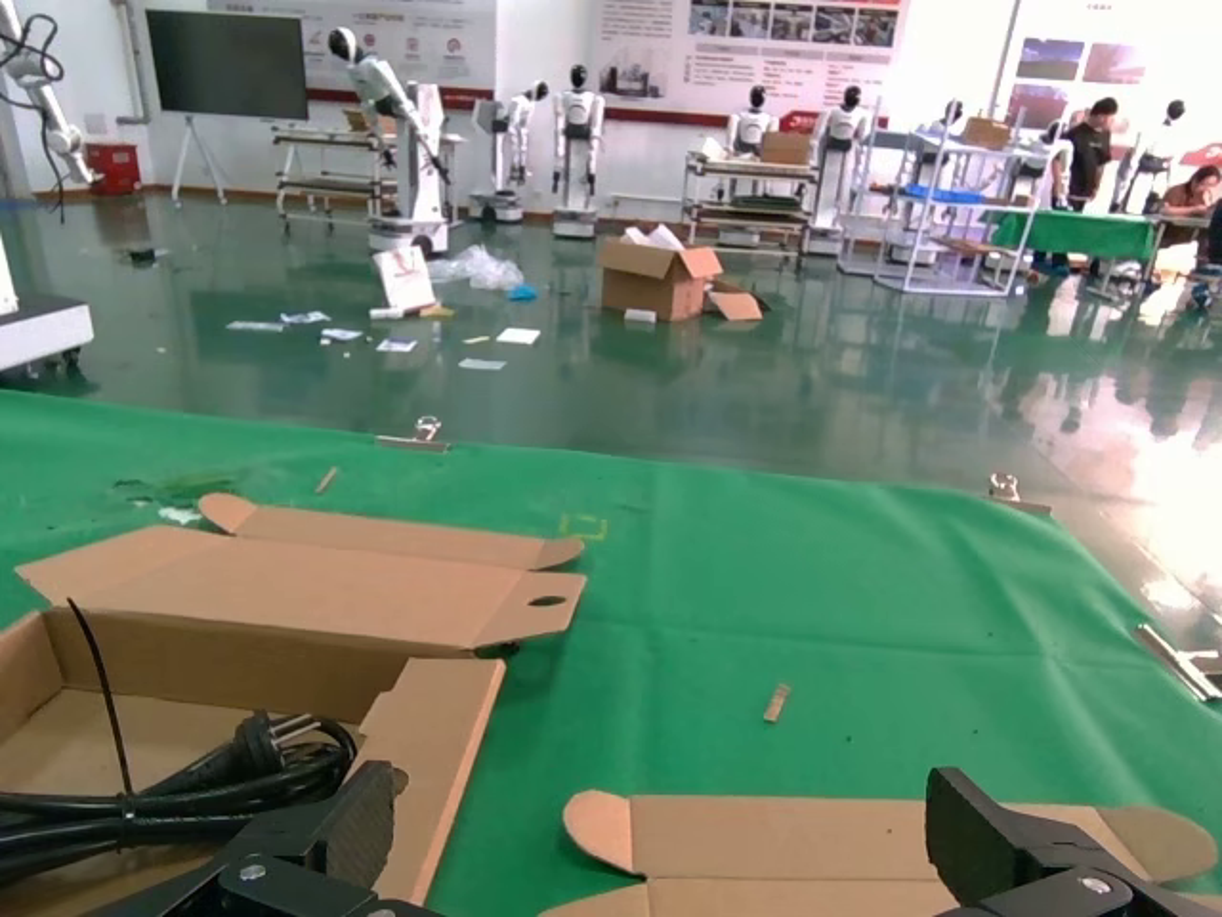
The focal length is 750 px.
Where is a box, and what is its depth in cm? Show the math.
Pixel: (646, 277)
Edge pixels: (604, 277), (703, 286)
Span in the image = √((703 − 604)² + (286 − 277)²) = 99 px
Physical span ≈ 56.3 cm
Depth = focal length × physical span / span in the image = 750 × 56.3 / 99 = 426.5 cm
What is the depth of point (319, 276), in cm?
468.1
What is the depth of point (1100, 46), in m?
4.988
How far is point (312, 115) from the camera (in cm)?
605.7
